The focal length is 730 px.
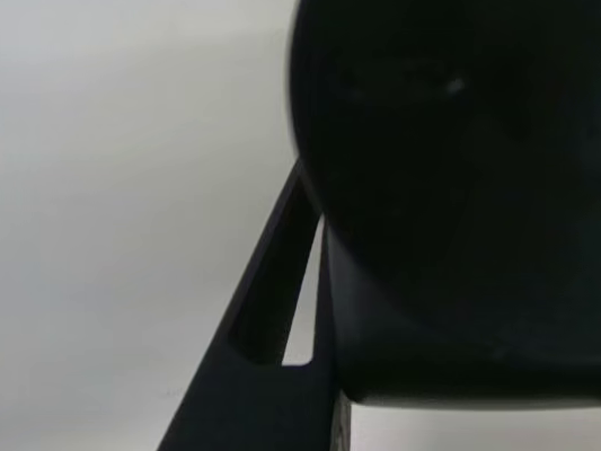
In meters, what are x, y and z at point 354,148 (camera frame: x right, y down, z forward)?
(0.007, -0.009, 0.086)

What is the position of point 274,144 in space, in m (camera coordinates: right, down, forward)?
(-0.006, -0.020, 0.182)

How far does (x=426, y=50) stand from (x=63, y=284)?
0.133 metres

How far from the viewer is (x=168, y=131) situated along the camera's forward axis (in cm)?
18.4

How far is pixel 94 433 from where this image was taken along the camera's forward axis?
192 mm

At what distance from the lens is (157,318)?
188mm

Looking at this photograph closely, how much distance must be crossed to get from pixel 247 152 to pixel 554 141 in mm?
110

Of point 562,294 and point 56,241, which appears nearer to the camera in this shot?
point 562,294

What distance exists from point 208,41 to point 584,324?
12.8 centimetres

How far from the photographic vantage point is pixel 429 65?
0.084 meters

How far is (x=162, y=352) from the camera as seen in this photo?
18.9cm

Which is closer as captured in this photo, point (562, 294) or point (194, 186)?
point (562, 294)

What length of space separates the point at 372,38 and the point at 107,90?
115mm

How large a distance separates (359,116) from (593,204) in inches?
1.16

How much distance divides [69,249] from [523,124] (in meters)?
0.136

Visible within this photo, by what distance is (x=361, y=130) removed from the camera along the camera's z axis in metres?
0.086

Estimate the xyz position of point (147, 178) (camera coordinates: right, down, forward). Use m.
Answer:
(-0.037, -0.012, 0.186)

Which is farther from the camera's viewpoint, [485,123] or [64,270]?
[64,270]

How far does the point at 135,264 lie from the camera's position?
0.188m

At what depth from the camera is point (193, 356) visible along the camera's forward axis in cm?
18.8

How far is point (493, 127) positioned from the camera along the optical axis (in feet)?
0.274
